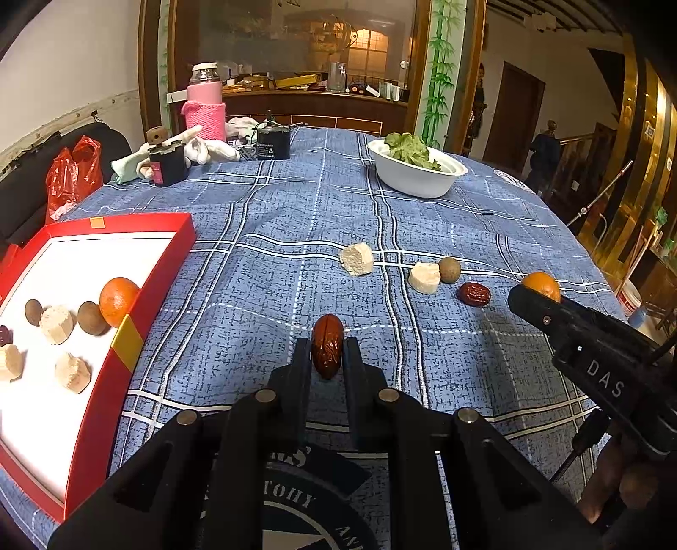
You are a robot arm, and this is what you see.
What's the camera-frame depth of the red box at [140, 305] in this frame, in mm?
approx. 136 millimeters
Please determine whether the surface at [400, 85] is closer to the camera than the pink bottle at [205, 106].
nope
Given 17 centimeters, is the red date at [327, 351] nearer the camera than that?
yep
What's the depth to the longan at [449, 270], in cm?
approx. 20.4 centimeters
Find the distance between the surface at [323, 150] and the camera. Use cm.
approx. 43.2 centimeters
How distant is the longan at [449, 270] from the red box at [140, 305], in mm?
approx. 235 millimeters
